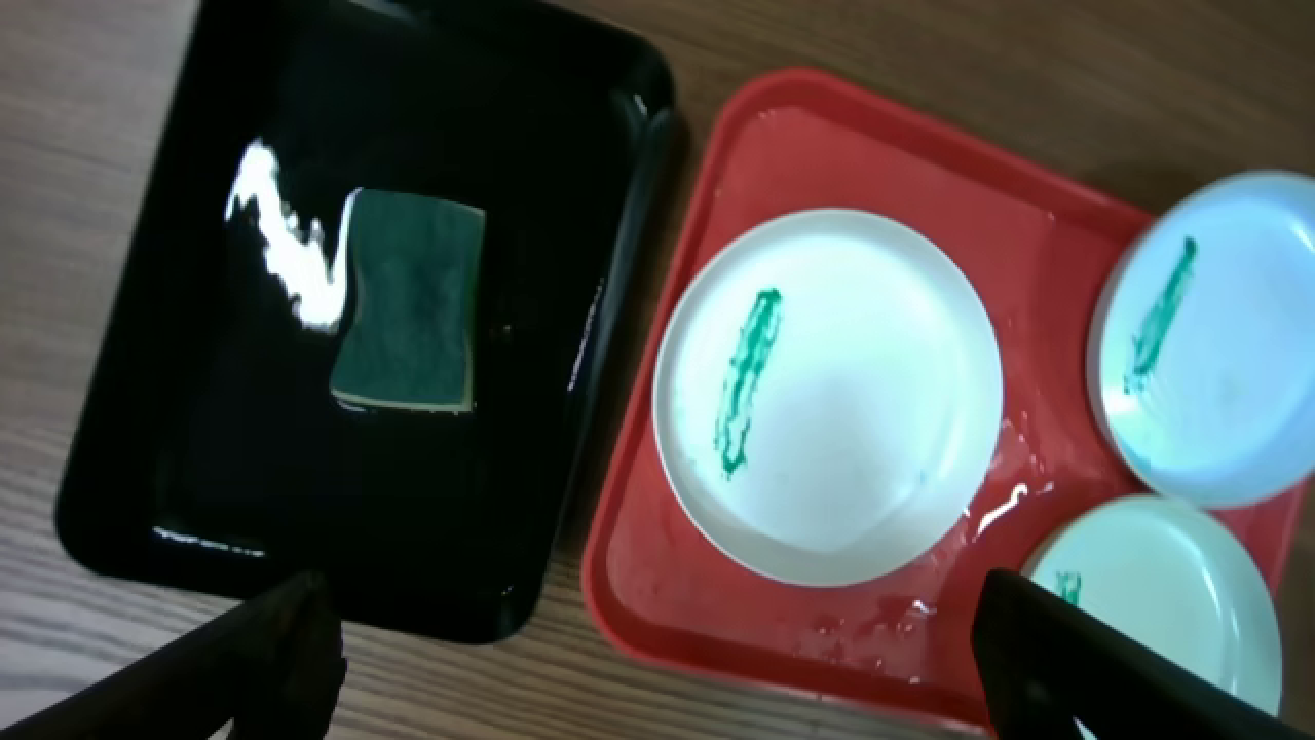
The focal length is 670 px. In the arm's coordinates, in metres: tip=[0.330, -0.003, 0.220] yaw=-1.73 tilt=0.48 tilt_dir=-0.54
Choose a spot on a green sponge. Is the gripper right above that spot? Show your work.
Green sponge: at (403, 368)
Where the gripper would land: (565, 433)
Gap right in the picture ~ -0.073 m
Gap up in the picture ~ 0.030 m
Picture right, in the arm's axes = (cos(yaw), sin(yaw)) = (cos(-1.73), sin(-1.73)) = (-0.159, -0.987)
Picture up, in the arm's axes = (-sin(yaw), cos(yaw)) = (0.987, -0.159)
Move = gap right * picture right + gap up * picture up = -0.073 * (-0.159, -0.987) + 0.030 * (0.987, -0.159) = (0.041, 0.067) m
New position = tip + move = (0.330, -0.003) + (0.041, 0.067) = (0.371, 0.064) m
Distance to move = sqrt(0.041**2 + 0.067**2) = 0.079 m
Lined up (within 0.02 m)? 0.079 >= 0.02, so no
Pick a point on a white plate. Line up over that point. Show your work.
White plate: at (829, 389)
Where the gripper would land: (565, 433)
Gap right in the picture ~ 0.134 m
Gap up in the picture ~ 0.021 m
Picture right, in the arm's axes = (cos(yaw), sin(yaw)) = (cos(-1.73), sin(-1.73)) = (-0.159, -0.987)
Picture up, in the arm's axes = (-sin(yaw), cos(yaw)) = (0.987, -0.159)
Move = gap right * picture right + gap up * picture up = 0.134 * (-0.159, -0.987) + 0.021 * (0.987, -0.159) = (-0.001, -0.136) m
New position = tip + move = (0.330, -0.003) + (-0.001, -0.136) = (0.329, -0.139) m
Distance to move = sqrt((-0.001)**2 + (-0.136)**2) = 0.136 m
Lined up to begin with (within 0.02 m)? 0.136 >= 0.02, so no
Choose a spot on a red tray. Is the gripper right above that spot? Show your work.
Red tray: at (818, 144)
Where the gripper would land: (565, 433)
Gap right in the picture ~ 0.126 m
Gap up in the picture ~ 0.146 m
Picture right, in the arm's axes = (cos(yaw), sin(yaw)) = (cos(-1.73), sin(-1.73)) = (-0.159, -0.987)
Picture up, in the arm's axes = (-sin(yaw), cos(yaw)) = (0.987, -0.159)
Move = gap right * picture right + gap up * picture up = 0.126 * (-0.159, -0.987) + 0.146 * (0.987, -0.159) = (0.124, -0.148) m
New position = tip + move = (0.330, -0.003) + (0.124, -0.148) = (0.454, -0.151) m
Distance to move = sqrt(0.124**2 + (-0.148)**2) = 0.193 m
Lined up (within 0.02 m)? 0.193 >= 0.02, so no
